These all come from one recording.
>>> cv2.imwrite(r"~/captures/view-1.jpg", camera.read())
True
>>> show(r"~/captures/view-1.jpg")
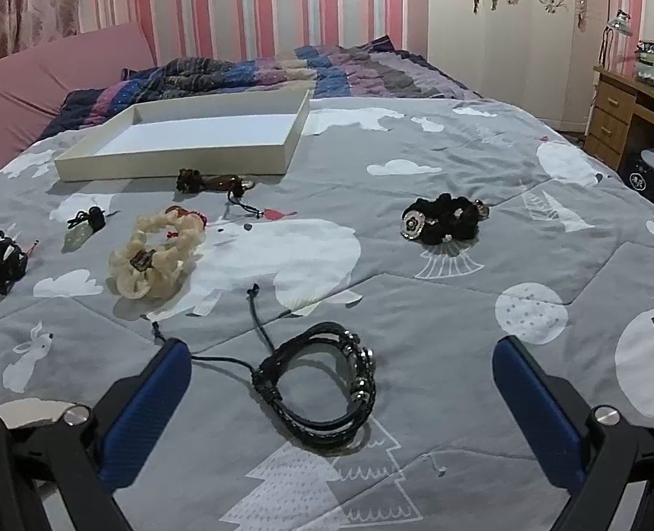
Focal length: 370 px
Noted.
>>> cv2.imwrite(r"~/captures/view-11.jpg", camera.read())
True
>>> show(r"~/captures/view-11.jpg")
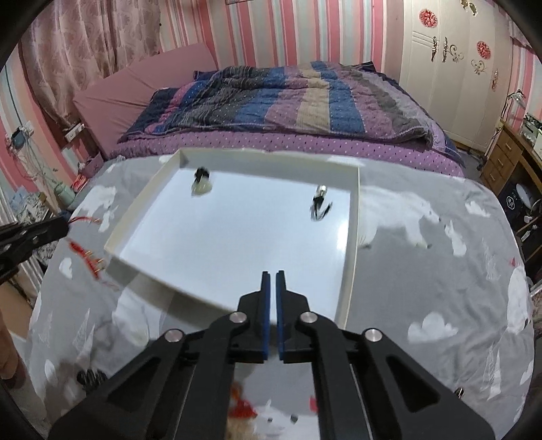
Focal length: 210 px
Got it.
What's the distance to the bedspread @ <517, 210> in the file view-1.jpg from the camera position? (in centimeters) 31.6 centimeters
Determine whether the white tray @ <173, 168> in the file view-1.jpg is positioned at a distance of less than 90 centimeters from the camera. Yes
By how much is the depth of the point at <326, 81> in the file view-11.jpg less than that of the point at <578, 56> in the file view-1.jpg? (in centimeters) 73.4 centimeters
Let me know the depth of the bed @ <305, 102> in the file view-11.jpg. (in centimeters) 104.3 centimeters
